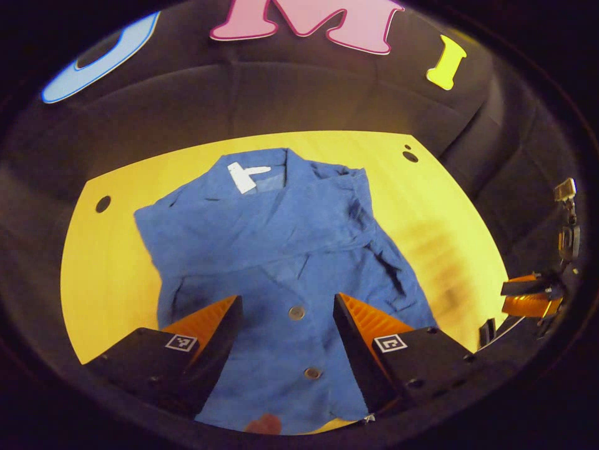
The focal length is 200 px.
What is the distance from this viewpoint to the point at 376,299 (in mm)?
238

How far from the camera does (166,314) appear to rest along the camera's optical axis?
0.185 meters

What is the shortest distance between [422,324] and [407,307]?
47 millimetres

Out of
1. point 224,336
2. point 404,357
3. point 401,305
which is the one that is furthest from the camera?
point 401,305

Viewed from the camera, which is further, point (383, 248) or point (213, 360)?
point (383, 248)

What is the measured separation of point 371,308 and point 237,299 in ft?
0.332

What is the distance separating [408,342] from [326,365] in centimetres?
17.3

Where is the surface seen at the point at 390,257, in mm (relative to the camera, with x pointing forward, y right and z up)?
(259, 130, -51)

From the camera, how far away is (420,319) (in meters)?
0.225

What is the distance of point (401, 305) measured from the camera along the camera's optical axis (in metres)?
0.233

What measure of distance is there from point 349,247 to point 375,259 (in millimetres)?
44

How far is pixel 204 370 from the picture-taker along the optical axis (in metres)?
0.057

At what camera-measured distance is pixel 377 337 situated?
8.4 cm

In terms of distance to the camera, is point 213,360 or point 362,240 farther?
point 362,240

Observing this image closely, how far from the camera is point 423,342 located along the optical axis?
0.066 meters

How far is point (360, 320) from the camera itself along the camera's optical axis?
10.5cm

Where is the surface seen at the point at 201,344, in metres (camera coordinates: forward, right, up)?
(0.072, -0.047, -0.066)
